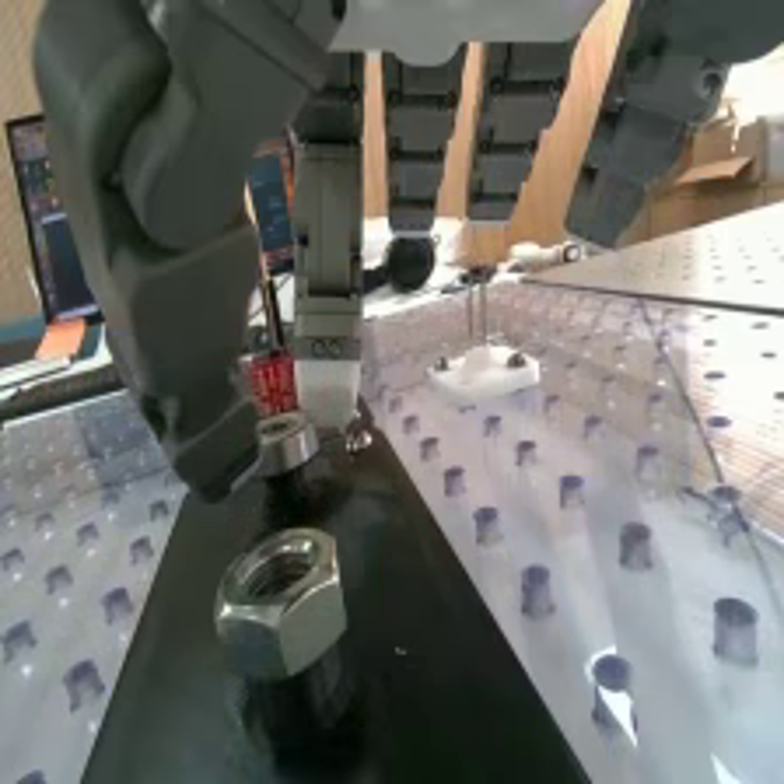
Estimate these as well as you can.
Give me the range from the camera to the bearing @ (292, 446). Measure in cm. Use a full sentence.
Measured from the camera, the bearing @ (292, 446) is 13.4 centimetres away.
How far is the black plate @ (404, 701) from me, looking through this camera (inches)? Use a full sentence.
From the viewpoint of this photo, the black plate @ (404, 701) is 2.9 inches away.
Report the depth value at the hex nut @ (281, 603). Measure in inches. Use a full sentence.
The hex nut @ (281, 603) has a depth from the camera of 2.7 inches.
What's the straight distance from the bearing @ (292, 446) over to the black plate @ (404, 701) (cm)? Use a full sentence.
Measured in 3D, the distance from the bearing @ (292, 446) to the black plate @ (404, 701) is 7.2 centimetres.
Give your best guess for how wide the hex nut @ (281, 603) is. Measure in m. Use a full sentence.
The hex nut @ (281, 603) has a width of 0.018 metres.
